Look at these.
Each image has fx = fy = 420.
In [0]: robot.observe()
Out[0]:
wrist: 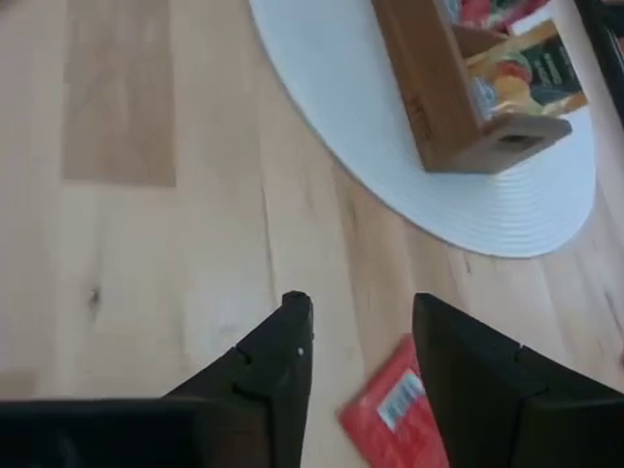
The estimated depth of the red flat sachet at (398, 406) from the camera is eight inches.
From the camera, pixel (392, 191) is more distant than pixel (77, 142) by three inches.
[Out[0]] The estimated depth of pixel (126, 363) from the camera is six inches.
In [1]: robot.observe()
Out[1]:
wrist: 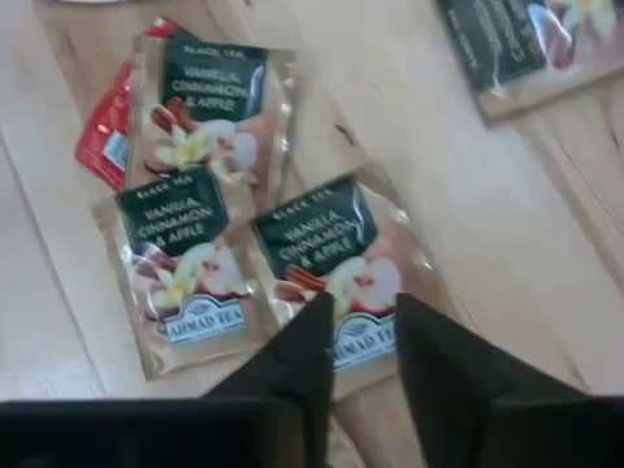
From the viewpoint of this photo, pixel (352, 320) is six inches away.
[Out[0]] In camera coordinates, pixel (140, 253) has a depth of seven inches.
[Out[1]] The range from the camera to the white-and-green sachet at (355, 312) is six inches.
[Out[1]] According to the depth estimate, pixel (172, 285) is seven inches from the camera.
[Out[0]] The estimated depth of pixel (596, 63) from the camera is nineteen inches.
